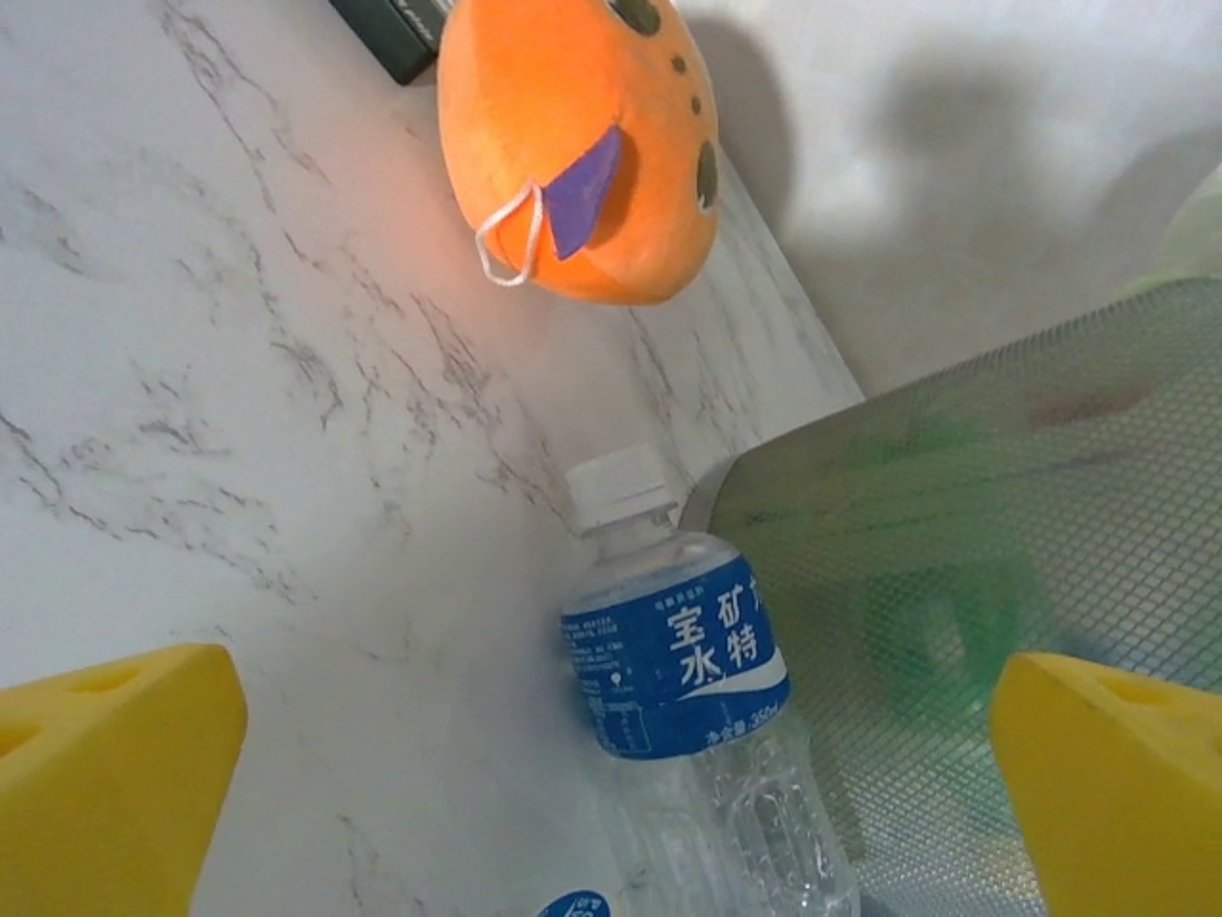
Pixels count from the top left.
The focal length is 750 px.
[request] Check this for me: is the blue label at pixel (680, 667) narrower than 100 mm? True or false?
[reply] true
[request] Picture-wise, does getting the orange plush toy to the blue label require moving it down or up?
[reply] down
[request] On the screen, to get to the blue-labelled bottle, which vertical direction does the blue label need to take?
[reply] down
